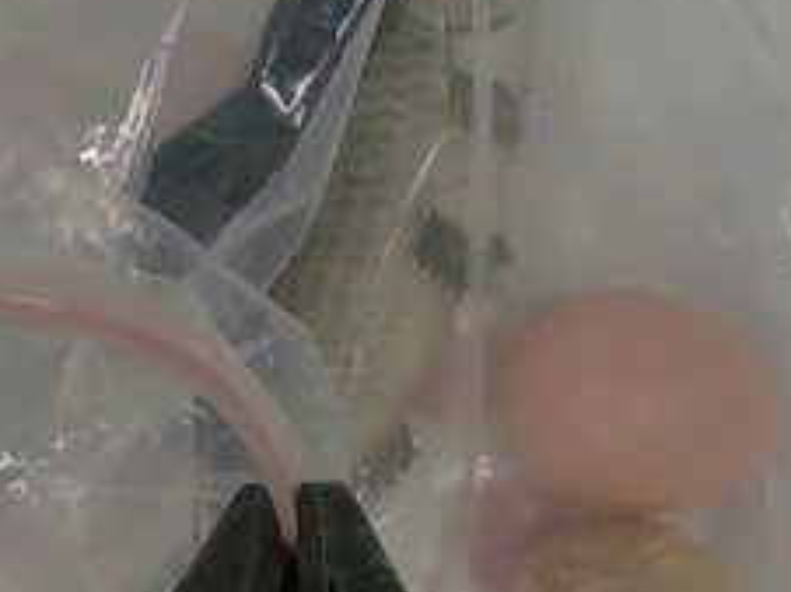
Prompt: Wider than 90 millimetres? I mean the pink ball at column 635, row 397.
Response: No

Prompt: From the camera, how far is the pink ball at column 635, row 397 (mm)?
Response: 305

